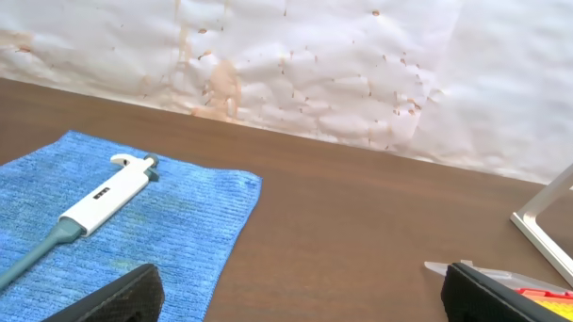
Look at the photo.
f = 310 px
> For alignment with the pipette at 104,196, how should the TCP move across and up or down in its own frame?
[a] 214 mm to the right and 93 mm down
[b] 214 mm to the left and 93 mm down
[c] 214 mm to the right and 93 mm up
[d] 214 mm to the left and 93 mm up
[b]
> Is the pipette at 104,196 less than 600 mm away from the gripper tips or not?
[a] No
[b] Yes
[b]
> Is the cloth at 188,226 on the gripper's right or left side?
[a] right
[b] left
[b]
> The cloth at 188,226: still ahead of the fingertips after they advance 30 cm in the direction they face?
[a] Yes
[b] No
[b]
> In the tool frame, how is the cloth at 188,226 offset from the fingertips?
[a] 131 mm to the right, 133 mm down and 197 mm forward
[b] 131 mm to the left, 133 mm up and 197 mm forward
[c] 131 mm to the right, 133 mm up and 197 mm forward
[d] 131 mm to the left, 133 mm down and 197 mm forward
[d]
